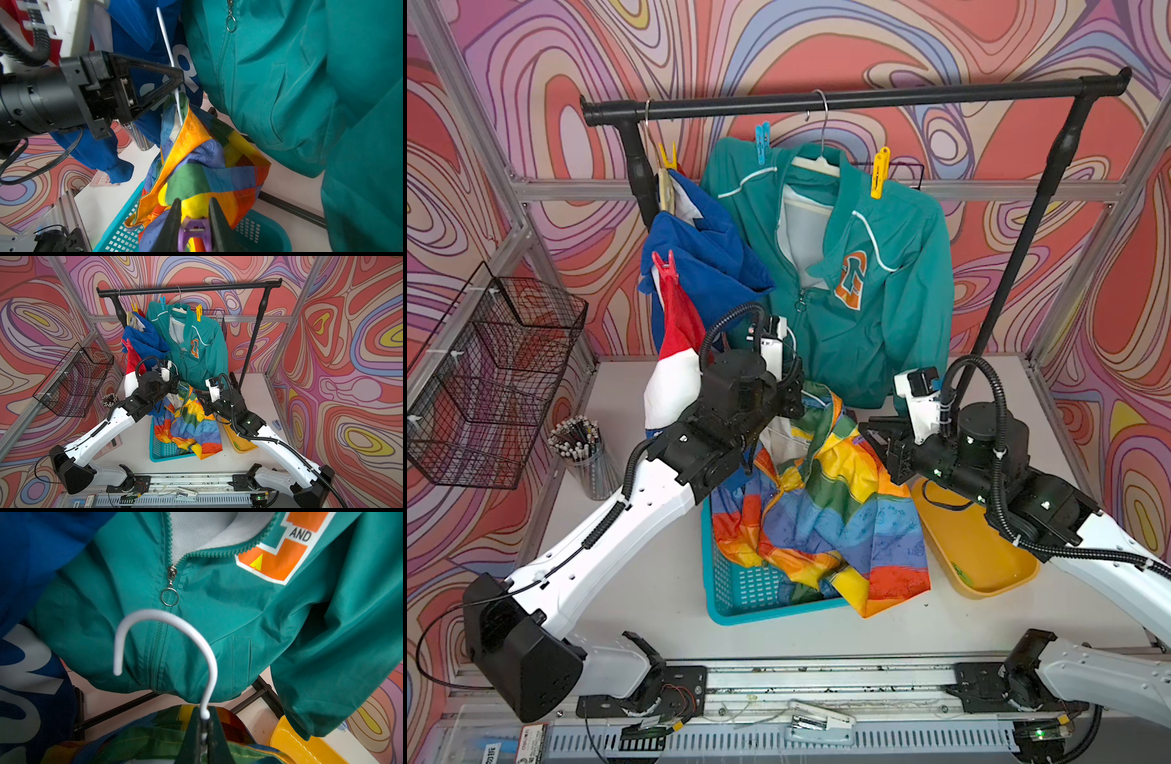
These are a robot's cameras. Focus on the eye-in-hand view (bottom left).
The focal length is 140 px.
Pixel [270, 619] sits 0.158 metres from the camera.
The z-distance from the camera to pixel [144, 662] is 0.184 metres.
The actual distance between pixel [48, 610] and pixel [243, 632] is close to 0.220 metres.
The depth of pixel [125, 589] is 0.145 metres.
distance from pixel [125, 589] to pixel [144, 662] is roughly 0.087 metres
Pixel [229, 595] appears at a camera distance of 0.146 metres.
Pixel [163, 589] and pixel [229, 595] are 0.071 metres apart.
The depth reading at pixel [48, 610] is 0.154 metres.
